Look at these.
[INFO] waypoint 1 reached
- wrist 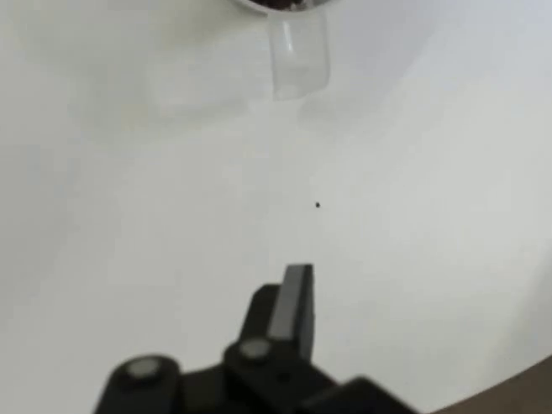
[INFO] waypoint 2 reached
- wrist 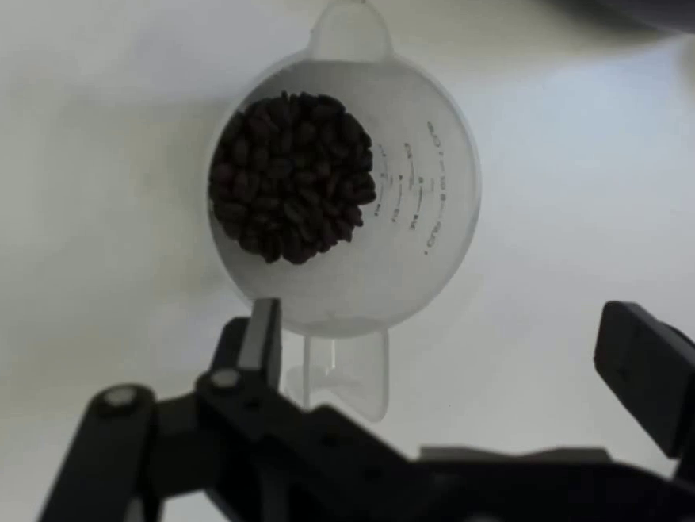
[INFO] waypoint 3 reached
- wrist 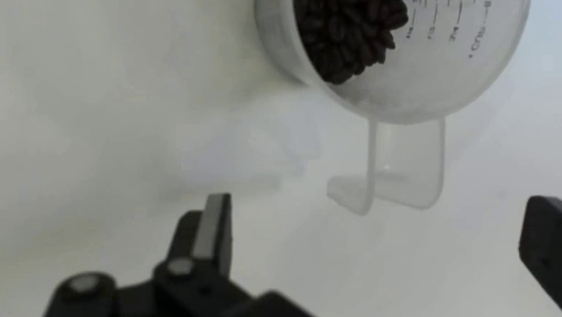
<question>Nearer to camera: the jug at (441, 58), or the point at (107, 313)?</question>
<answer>the point at (107, 313)</answer>
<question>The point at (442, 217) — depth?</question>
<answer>0.284 m</answer>
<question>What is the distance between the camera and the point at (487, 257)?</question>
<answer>0.295 m</answer>
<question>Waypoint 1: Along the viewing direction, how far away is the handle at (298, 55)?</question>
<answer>0.367 m</answer>
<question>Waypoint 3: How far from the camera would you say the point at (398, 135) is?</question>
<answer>0.270 m</answer>
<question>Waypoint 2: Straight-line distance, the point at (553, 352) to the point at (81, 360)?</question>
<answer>0.224 m</answer>
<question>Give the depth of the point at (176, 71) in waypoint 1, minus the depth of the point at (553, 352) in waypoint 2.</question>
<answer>0.060 m</answer>
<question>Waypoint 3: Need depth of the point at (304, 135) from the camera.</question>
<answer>0.257 m</answer>
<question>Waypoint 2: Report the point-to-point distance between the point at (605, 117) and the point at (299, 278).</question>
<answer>0.175 m</answer>
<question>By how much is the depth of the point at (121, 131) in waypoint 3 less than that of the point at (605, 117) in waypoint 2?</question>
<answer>0.056 m</answer>
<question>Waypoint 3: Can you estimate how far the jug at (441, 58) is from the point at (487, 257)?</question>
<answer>0.139 m</answer>
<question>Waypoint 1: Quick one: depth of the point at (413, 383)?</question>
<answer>0.411 m</answer>
